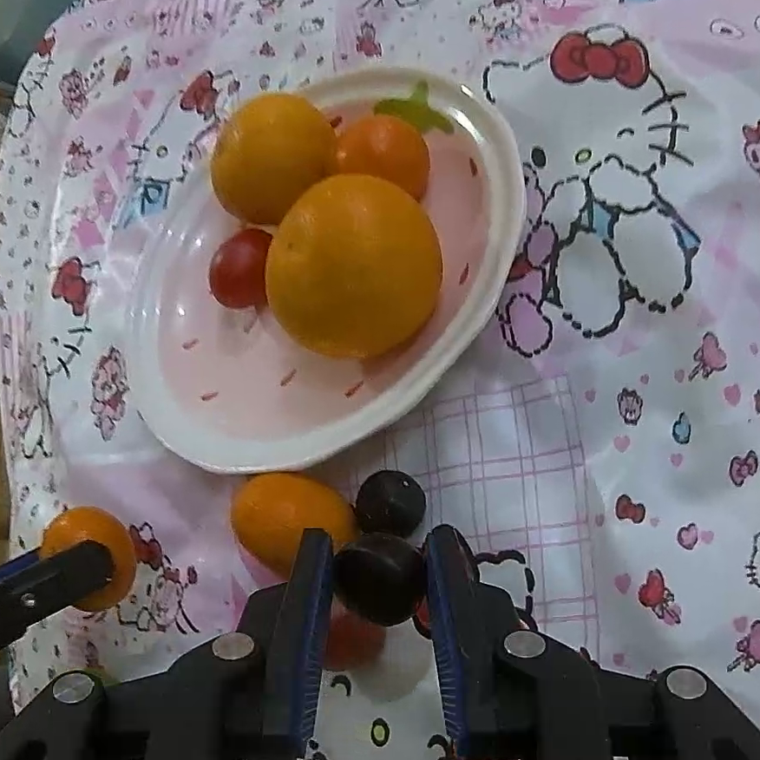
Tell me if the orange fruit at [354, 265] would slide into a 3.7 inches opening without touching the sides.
yep
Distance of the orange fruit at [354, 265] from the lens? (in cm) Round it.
16 centimetres
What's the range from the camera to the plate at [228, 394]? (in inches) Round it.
9 inches
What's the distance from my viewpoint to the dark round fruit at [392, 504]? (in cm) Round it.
17 centimetres
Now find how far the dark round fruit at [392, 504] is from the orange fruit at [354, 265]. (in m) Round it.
0.08 metres
